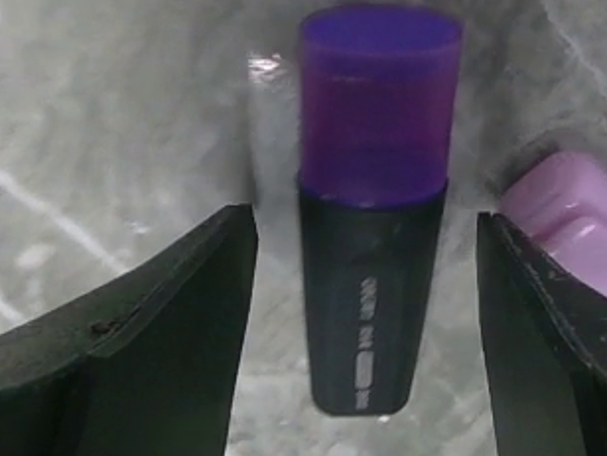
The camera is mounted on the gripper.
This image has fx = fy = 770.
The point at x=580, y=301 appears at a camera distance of 0.10 m.
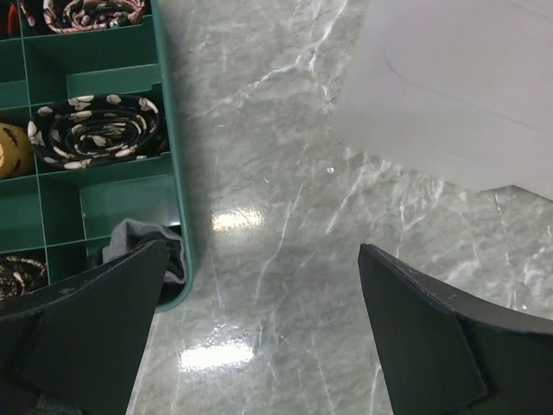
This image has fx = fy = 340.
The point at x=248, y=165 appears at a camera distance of 0.36 m.
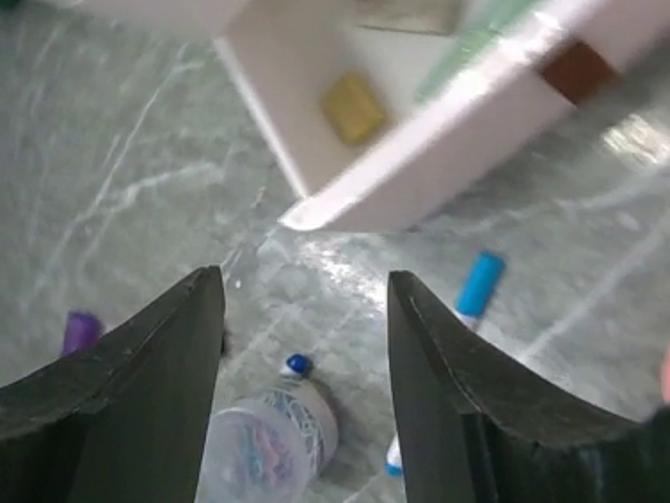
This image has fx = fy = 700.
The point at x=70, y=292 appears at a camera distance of 0.54 m.
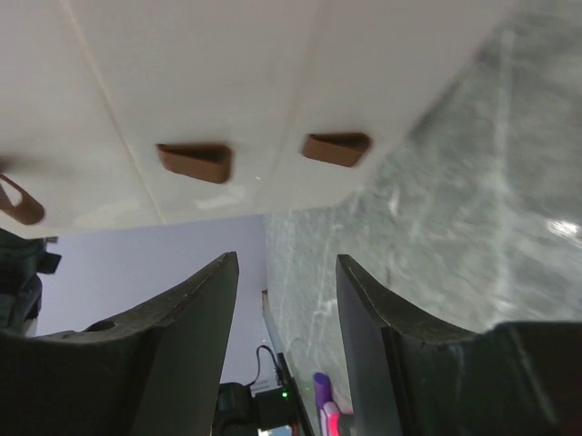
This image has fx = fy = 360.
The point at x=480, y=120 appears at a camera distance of 0.15 m.
